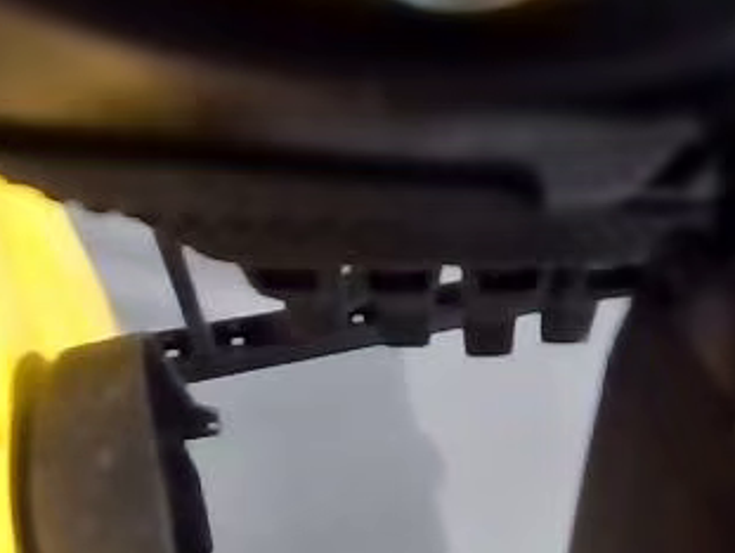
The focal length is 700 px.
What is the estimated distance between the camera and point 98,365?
0.260 metres

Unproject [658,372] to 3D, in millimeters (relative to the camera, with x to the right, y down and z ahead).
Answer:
(23, 7, 53)

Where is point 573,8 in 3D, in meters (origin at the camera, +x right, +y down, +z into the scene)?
(0.012, -0.016, 0.044)

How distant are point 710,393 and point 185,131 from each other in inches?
1.62

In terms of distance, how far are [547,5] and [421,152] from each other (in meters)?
0.012

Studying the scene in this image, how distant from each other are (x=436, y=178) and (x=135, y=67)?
21mm

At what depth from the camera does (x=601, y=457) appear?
0.195 ft

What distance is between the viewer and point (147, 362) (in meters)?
0.259

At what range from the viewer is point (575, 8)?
0.145ft

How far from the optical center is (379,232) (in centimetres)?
6.1

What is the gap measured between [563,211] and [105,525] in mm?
216

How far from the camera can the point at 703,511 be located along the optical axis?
0.154 feet

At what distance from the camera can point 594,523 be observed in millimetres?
59

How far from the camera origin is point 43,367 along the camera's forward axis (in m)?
0.290

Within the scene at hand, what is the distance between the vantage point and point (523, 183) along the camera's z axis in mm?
52

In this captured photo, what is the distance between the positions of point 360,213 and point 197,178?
0.041 ft

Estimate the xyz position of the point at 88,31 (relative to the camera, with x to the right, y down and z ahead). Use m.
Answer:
(-0.017, -0.015, 0.050)
